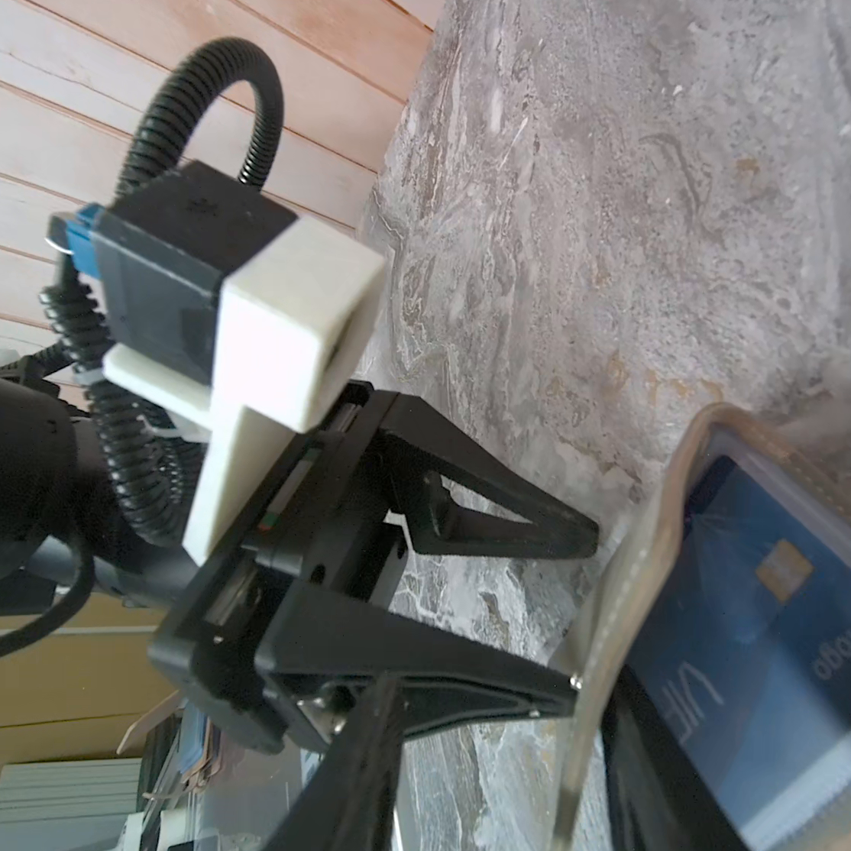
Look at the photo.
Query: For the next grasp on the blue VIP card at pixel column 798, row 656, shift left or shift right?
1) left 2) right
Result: 2)
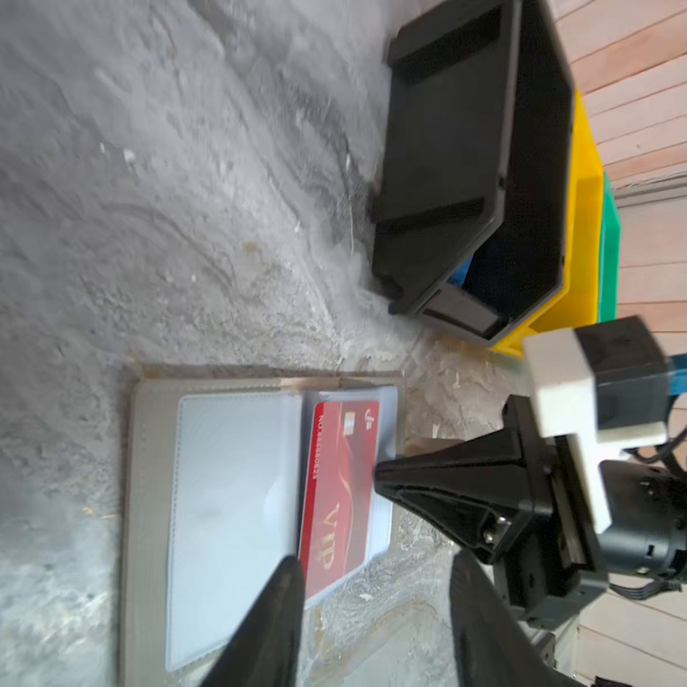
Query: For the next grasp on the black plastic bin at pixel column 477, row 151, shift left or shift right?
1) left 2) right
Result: 2)
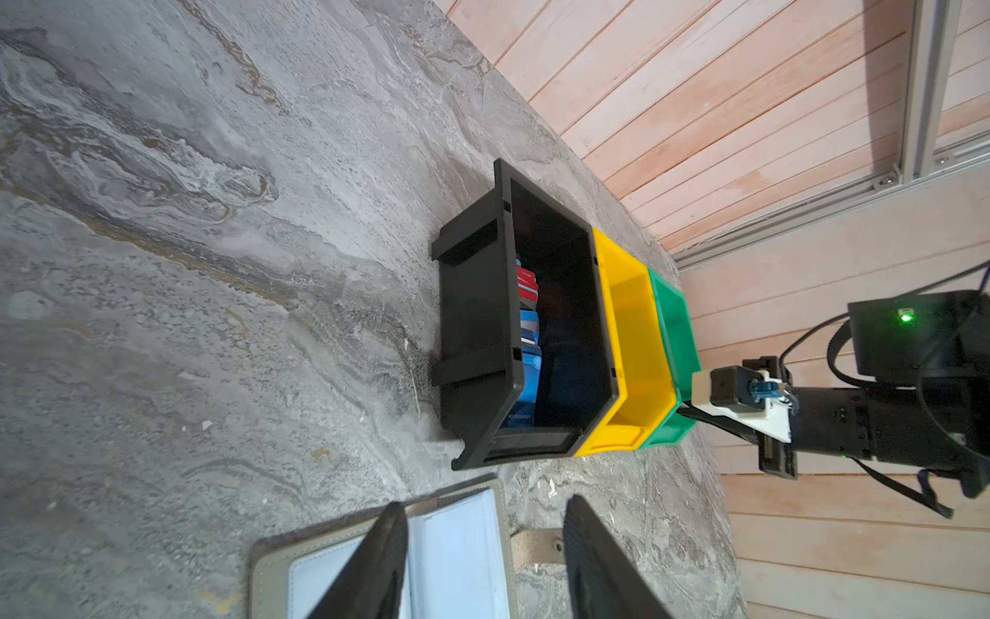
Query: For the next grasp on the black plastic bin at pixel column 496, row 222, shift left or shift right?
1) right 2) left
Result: 1)
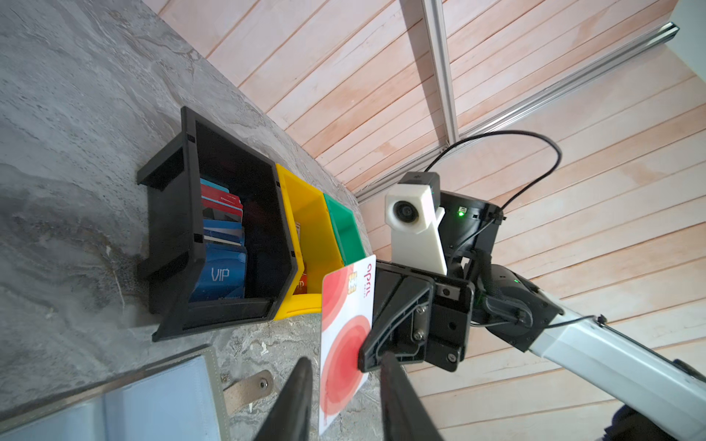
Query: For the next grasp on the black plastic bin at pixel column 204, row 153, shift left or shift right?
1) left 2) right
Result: 1)
